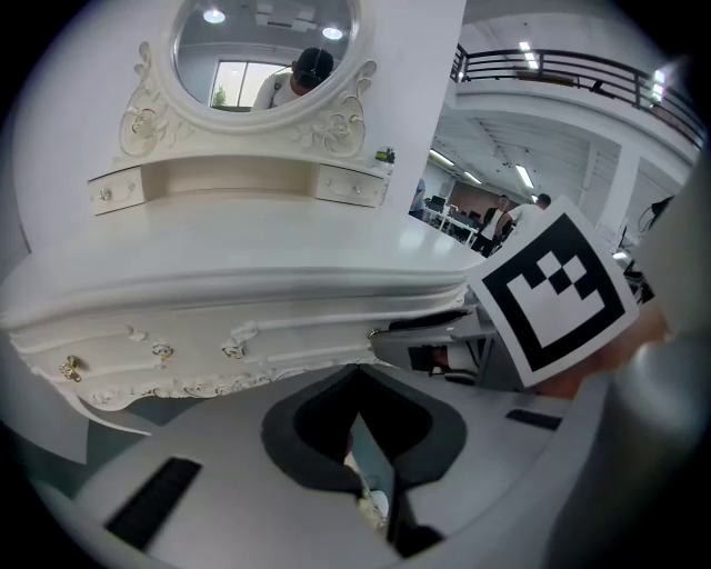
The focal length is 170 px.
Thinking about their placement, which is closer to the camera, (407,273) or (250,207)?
(407,273)

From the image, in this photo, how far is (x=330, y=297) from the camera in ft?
0.457

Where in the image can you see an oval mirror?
(267, 49)

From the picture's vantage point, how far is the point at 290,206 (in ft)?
0.872

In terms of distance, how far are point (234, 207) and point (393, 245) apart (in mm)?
247

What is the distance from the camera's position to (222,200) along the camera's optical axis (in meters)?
0.239

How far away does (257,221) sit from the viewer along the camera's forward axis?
179 millimetres

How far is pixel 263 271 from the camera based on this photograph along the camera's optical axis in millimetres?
107

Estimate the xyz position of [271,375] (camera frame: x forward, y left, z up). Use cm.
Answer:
(16.5, 9.6, -10.6)

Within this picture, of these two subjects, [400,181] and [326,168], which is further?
[400,181]

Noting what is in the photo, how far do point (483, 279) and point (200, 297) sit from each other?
0.173 meters

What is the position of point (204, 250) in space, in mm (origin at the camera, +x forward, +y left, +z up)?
(107, 122, 26)

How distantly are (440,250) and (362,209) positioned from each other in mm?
212

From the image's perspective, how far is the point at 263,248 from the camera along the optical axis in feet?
0.425

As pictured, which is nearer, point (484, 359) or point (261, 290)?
point (484, 359)

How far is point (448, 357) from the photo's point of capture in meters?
0.098

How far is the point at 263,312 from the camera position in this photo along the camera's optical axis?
0.125m
